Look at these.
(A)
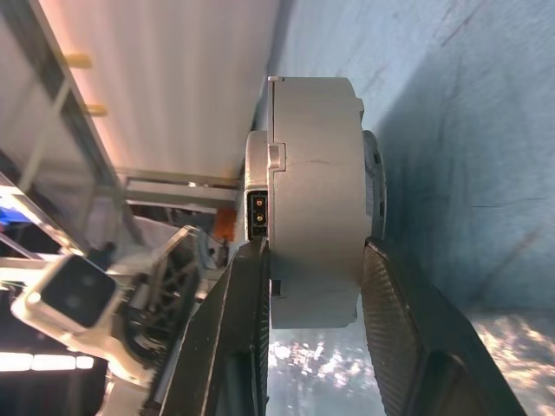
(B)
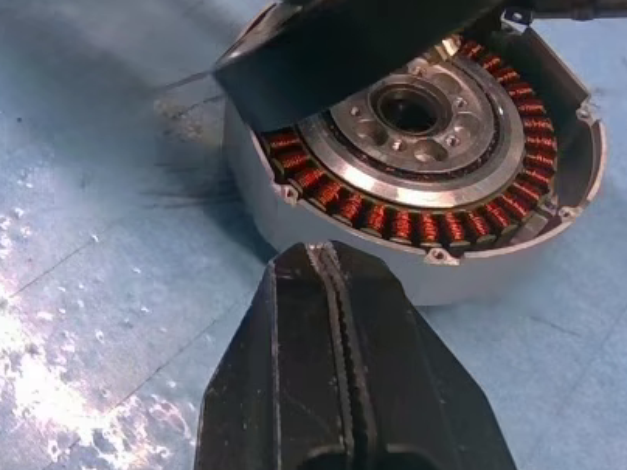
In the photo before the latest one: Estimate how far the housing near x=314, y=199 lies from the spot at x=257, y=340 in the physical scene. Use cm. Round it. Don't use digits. four centimetres
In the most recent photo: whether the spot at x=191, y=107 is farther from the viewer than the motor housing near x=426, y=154 yes
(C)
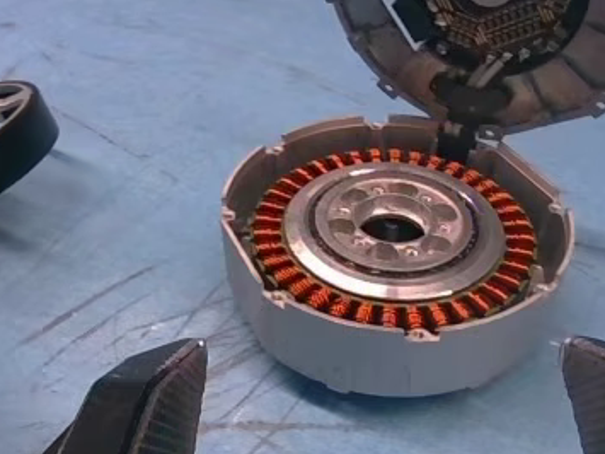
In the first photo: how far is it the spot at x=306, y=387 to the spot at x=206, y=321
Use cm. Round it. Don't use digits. twenty centimetres
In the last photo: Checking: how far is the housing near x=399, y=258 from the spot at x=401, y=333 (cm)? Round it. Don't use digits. three centimetres
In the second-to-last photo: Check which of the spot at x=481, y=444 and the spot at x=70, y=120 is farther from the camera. the spot at x=70, y=120
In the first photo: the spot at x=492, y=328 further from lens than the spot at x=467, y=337 yes
